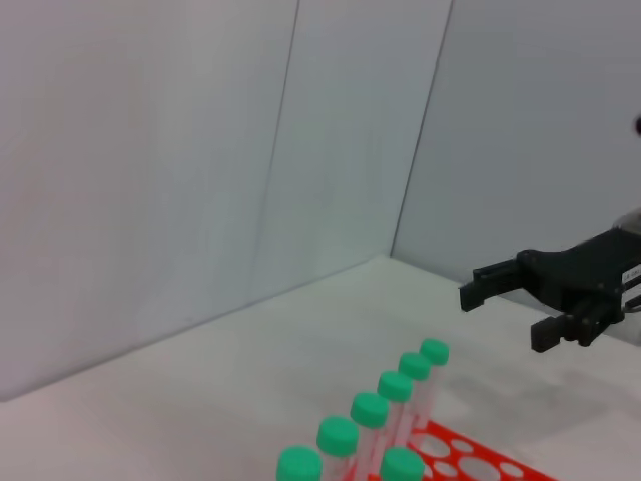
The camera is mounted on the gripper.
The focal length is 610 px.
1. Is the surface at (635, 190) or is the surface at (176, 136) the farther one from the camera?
the surface at (635, 190)
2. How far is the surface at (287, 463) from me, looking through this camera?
0.286 m
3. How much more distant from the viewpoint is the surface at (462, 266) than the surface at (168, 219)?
0.415 m
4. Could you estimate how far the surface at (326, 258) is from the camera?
0.847 m
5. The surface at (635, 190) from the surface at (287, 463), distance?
0.725 m
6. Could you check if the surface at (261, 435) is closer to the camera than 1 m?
yes
